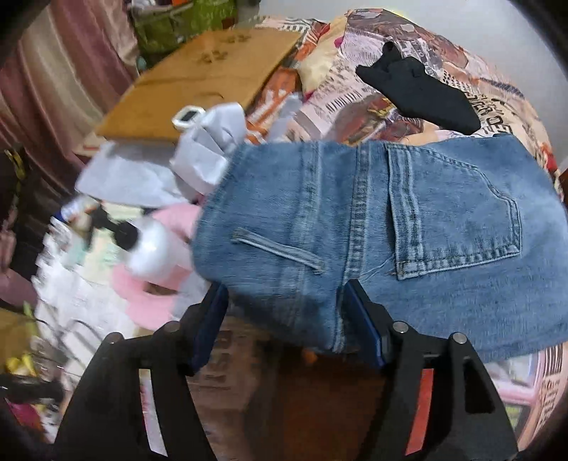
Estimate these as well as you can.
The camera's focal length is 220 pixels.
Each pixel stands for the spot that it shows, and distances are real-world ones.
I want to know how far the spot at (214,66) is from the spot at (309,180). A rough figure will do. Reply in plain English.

Looks like 402 millimeters.

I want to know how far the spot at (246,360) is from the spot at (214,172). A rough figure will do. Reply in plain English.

Looks like 214 millimeters.

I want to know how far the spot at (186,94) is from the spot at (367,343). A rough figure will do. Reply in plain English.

Looks like 428 millimeters.

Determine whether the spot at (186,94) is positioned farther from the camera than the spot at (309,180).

Yes.

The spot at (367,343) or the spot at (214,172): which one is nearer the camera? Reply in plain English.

The spot at (367,343), it seems.

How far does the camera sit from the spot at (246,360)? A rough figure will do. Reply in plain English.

Approximately 141 millimeters.

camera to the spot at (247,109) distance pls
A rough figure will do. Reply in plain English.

It's roughly 310 millimeters from the lens.

